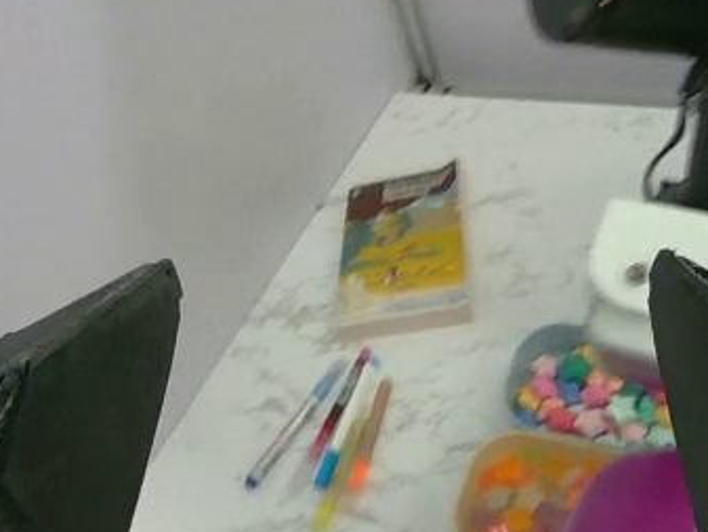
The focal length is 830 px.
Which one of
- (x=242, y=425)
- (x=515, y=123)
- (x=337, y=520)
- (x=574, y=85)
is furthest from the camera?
(x=574, y=85)

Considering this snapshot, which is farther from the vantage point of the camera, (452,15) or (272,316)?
(452,15)

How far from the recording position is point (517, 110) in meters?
0.940

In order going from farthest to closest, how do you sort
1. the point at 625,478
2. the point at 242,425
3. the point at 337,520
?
the point at 242,425 → the point at 337,520 → the point at 625,478

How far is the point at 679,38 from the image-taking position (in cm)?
24.3

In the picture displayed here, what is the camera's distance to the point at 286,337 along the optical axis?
2.692ft

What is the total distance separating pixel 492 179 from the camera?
876 mm

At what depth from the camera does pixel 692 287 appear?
0.126 meters

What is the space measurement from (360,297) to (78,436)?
26.77 inches

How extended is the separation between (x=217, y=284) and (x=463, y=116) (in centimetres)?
35.8

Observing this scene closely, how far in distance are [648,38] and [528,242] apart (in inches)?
22.35

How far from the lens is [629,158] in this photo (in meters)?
0.830

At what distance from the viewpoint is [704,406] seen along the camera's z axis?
0.122 m

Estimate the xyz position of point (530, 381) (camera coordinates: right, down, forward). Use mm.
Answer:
(144, 93, 674)

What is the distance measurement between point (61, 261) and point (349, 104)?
41.5cm

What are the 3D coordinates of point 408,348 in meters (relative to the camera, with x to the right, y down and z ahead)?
(0.051, 0.073, 0.764)

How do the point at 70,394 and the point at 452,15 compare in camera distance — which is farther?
the point at 452,15

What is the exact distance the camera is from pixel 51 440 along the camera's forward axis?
105mm

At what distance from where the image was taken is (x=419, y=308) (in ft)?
2.494

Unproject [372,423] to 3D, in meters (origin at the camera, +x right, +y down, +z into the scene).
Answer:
(0.017, 0.132, 0.716)

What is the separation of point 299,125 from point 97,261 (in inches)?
11.26

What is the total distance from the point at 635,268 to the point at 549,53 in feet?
2.655

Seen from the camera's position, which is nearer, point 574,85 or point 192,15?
point 192,15
